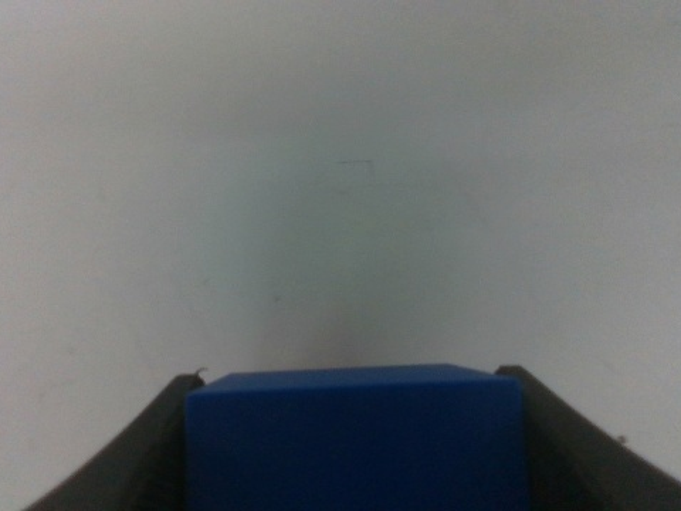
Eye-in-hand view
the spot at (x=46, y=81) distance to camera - 276 millimetres
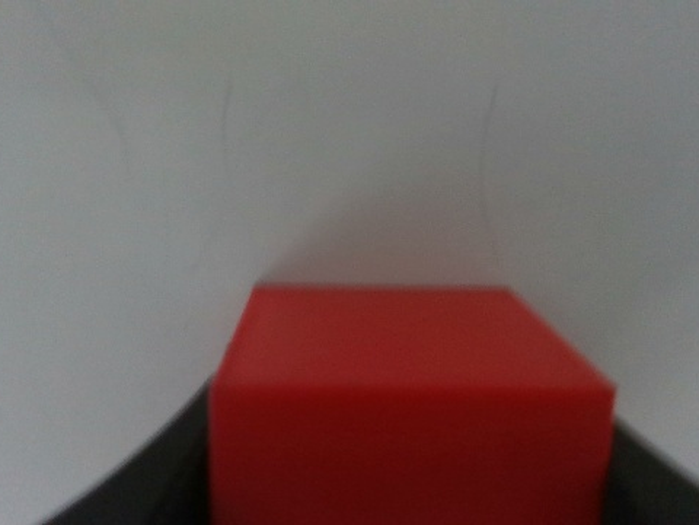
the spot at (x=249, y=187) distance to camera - 128 millimetres
